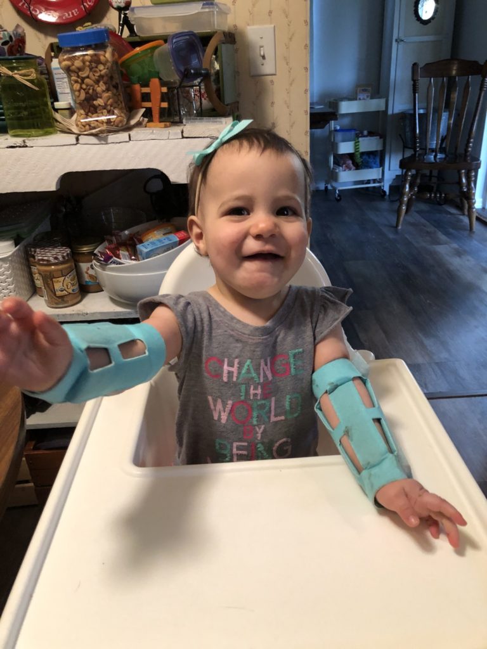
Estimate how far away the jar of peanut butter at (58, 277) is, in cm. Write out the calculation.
Edge pixels: (50, 246), (64, 308)
Real span ≈ 15.5 cm
Span in the image = sqrt((64 - 50)^2 + (308 - 246)^2) = 64 px
Focal length ≈ 530 px
Distance = focal length * real span / span in the image = 530 * 15.5 / 64 = 128.4 cm
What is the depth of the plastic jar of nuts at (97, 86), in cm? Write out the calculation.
Edge pixels: (82, 30), (102, 130)
Real span ≈ 21.7 cm
Span in the image = sqrt((102 - 82)^2 + (130 - 30)^2) = 102 px
Distance = focal length * real span / span in the image = 530 * 21.7 / 102 = 112.8 cm
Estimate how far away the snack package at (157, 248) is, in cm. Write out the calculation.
Edge pixels: (137, 253), (178, 239)
Real span ≈ 10.2 cm
Span in the image = sqrt((178 - 137)^2 + (253 - 239)^2) = 43 px
Distance = focal length * real span / span in the image = 530 * 10.2 / 43 = 125.7 cm
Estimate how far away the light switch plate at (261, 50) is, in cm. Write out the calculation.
Edge pixels: (260, 25), (262, 76)
Real span ≈ 13.7 cm
Span in the image = sqrt((262 - 260)^2 + (76 - 25)^2) = 51 px
Distance = focal length * real span / span in the image = 530 * 13.7 / 51 = 142.4 cm
